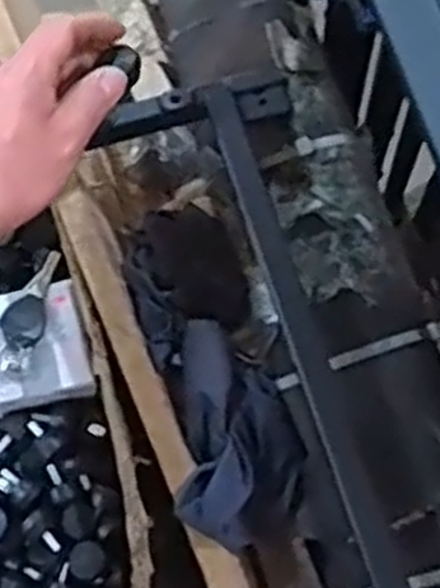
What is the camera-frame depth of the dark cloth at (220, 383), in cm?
62.4
